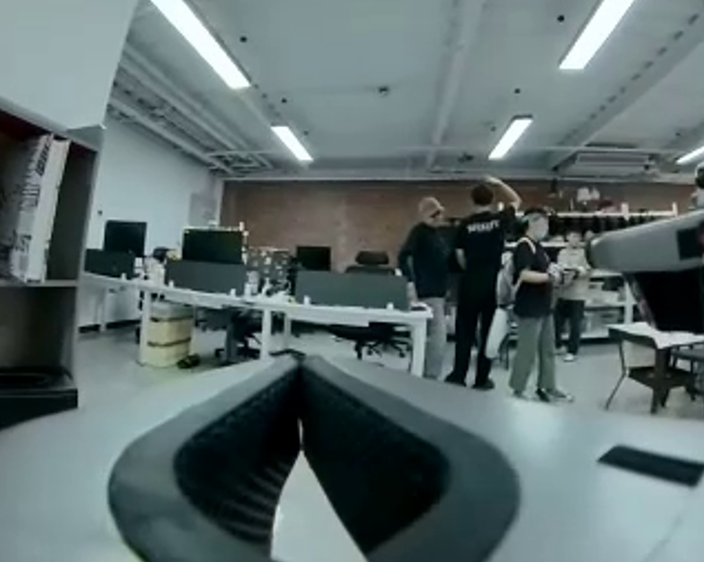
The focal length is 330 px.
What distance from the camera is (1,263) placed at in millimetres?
414

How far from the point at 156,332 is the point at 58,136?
2.857 m

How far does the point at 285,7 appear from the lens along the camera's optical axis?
189.4cm

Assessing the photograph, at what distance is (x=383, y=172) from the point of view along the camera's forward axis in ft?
16.311

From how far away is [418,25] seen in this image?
2.140 m

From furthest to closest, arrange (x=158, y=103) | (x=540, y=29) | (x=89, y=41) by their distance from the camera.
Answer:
(x=158, y=103), (x=540, y=29), (x=89, y=41)

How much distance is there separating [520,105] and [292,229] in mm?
3726

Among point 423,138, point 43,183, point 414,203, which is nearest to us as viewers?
point 43,183

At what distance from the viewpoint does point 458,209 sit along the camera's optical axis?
5106 millimetres

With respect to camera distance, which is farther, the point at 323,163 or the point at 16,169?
the point at 323,163

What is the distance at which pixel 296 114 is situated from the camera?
3744 millimetres

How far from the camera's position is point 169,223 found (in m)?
4.665

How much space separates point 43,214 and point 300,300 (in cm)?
219.2

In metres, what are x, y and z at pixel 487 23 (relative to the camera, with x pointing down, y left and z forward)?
(-1.907, -1.149, 2.066)

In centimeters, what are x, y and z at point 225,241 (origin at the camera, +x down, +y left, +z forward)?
(-31.1, 106.8, 271.1)

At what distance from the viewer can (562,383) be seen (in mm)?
3067

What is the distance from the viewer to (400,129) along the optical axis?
163.97 inches

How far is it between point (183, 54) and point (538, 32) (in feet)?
10.322

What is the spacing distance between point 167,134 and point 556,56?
15.072 ft

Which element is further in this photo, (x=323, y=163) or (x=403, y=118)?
(x=323, y=163)

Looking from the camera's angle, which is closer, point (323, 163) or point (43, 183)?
point (43, 183)

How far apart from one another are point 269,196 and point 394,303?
3615 millimetres

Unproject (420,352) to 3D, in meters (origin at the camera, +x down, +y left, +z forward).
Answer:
(0.512, -0.489, 2.481)
